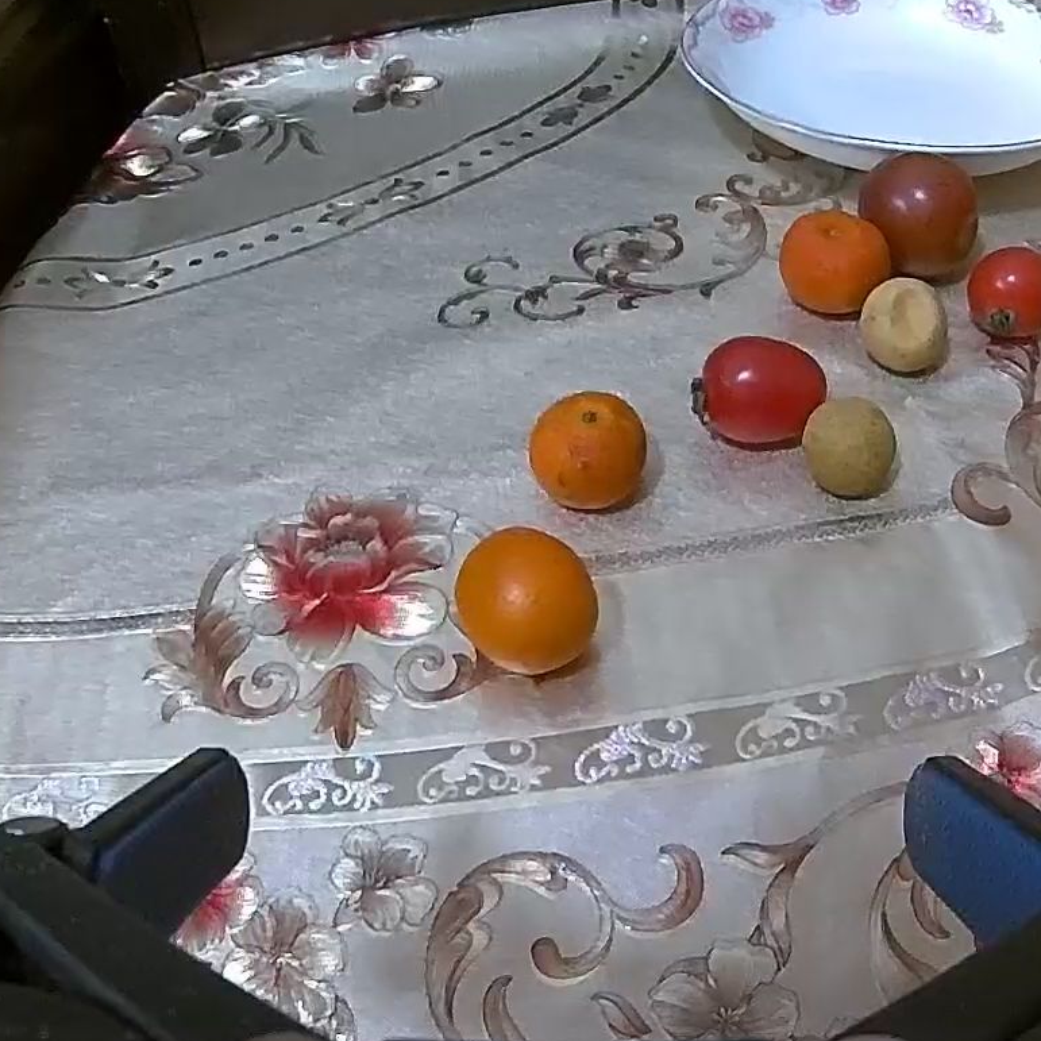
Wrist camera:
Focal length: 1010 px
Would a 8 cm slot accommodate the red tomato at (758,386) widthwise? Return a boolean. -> true
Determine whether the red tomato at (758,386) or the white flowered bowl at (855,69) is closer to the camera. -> red tomato
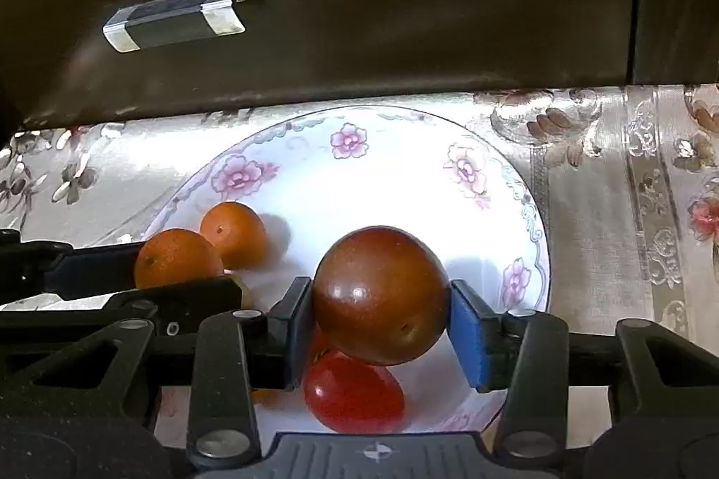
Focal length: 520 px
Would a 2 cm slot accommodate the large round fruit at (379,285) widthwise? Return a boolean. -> false
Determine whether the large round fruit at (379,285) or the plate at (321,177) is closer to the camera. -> large round fruit
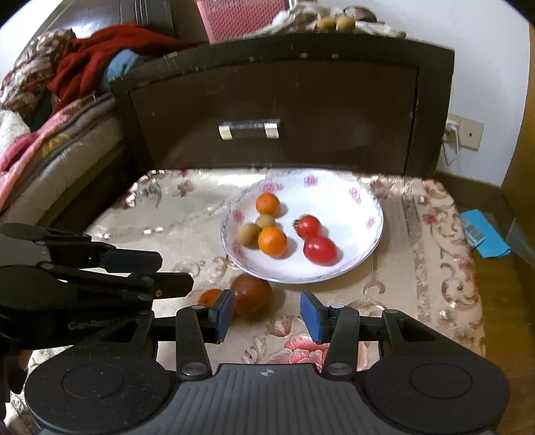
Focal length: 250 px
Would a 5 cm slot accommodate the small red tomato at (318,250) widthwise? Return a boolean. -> true
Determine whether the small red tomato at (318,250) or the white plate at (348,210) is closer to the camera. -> small red tomato
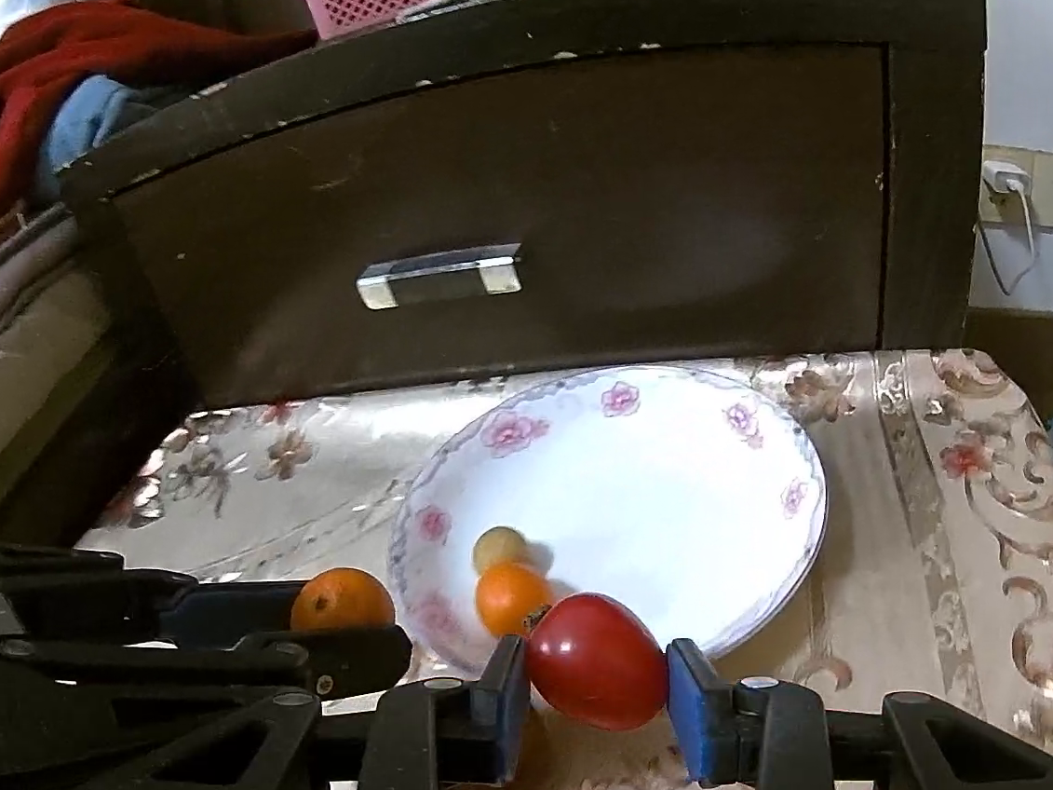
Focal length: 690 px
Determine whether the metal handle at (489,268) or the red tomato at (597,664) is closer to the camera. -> red tomato
